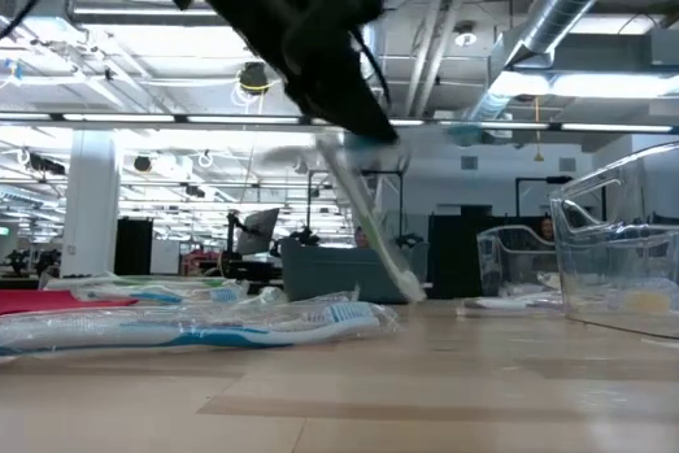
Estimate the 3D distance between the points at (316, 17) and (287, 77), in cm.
7.7
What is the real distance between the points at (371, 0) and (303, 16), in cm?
9.5
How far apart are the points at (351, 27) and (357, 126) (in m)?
0.096
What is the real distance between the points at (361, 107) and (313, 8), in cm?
9.7
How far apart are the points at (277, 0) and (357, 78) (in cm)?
8.2
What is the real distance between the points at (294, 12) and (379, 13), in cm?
8.4
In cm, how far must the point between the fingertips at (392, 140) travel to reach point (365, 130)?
2.8
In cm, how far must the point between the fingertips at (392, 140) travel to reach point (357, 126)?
3.5
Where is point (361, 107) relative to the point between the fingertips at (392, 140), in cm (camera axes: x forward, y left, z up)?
-1.8, 2.7, 2.3
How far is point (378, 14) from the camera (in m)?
0.370
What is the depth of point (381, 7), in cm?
35.7
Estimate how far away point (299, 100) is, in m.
0.407
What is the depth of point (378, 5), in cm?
35.2
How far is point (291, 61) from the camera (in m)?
0.265
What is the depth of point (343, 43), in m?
0.319
